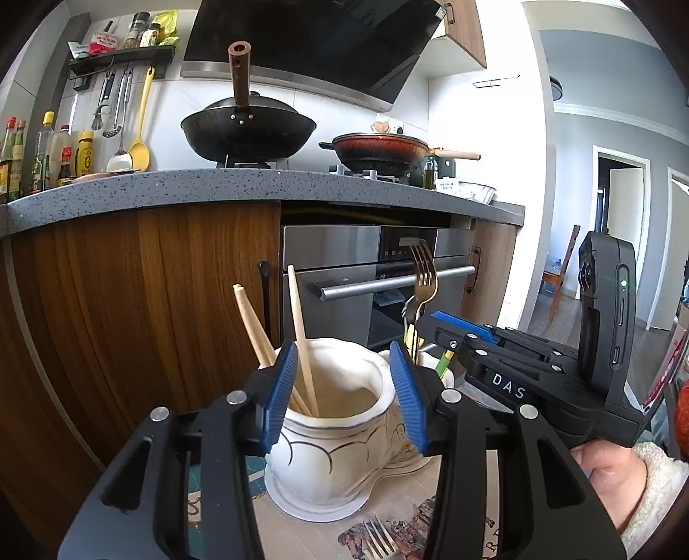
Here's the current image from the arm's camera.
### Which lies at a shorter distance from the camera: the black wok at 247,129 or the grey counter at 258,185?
the grey counter

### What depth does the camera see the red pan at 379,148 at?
707 millimeters

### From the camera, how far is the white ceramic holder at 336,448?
126 millimeters

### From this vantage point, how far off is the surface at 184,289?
337 millimeters

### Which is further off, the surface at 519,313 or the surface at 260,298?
the surface at 519,313

